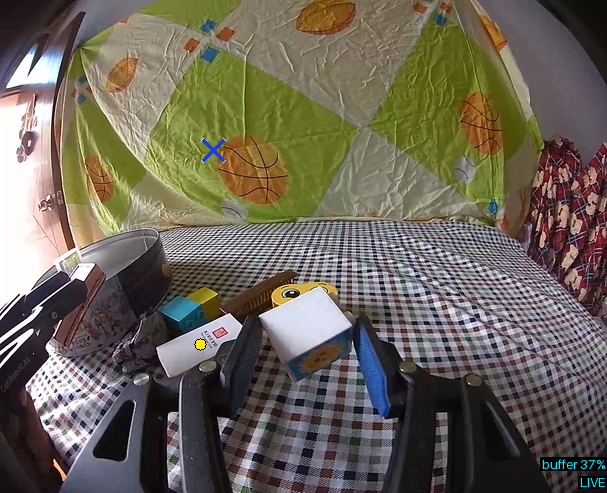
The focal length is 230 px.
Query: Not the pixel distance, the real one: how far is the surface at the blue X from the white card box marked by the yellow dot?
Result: 43.4 centimetres.
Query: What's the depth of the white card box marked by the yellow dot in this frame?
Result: 16.2 centimetres.
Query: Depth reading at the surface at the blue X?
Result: 44.3 centimetres.
